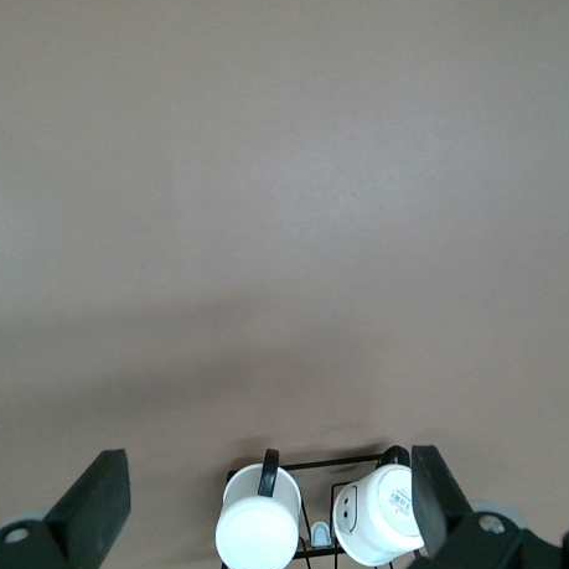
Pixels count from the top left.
Query: Give the lateral move that would center the gripper on the cup located at column 257, row 533.
Result: 1.3 inches left.
Query: How much reach is still needed along the approach axis to get level with the cup located at column 257, row 533?
Result: 11.7 inches.
